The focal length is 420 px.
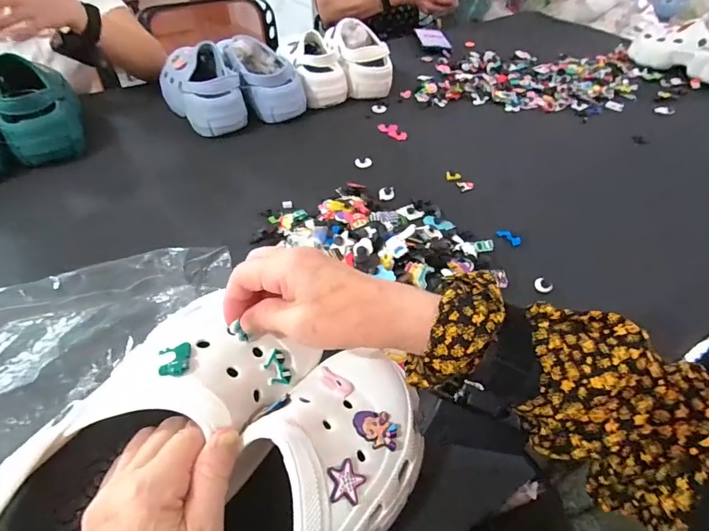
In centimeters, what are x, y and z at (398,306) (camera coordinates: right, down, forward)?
(2.7, 2.5, 26.0)

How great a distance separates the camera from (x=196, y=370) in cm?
27.6

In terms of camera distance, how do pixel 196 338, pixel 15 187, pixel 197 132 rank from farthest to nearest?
pixel 197 132, pixel 15 187, pixel 196 338

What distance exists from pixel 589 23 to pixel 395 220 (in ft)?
4.460

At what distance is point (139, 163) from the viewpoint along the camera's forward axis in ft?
2.198

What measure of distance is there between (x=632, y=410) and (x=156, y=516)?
0.261m

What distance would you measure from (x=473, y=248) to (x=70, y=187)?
58.7 centimetres

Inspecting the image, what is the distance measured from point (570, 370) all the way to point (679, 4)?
2.267 m

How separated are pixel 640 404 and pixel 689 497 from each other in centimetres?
5.2

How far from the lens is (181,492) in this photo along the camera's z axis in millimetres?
222

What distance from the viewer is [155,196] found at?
2.066 ft

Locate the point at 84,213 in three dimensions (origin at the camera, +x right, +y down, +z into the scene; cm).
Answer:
(-37.9, -7.2, 59.3)

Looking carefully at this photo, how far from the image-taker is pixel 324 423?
283 mm

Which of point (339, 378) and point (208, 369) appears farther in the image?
point (339, 378)

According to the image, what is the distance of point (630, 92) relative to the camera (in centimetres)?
93.0

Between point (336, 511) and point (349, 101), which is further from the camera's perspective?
point (349, 101)

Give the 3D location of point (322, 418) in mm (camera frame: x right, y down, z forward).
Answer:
(-22, 103, 284)

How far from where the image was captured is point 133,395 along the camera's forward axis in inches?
10.32

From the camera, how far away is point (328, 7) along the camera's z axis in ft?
4.459

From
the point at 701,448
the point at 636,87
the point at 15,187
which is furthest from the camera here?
the point at 636,87

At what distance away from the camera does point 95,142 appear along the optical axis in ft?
2.323

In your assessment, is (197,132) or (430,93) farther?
(430,93)

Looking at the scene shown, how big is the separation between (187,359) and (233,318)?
39 mm
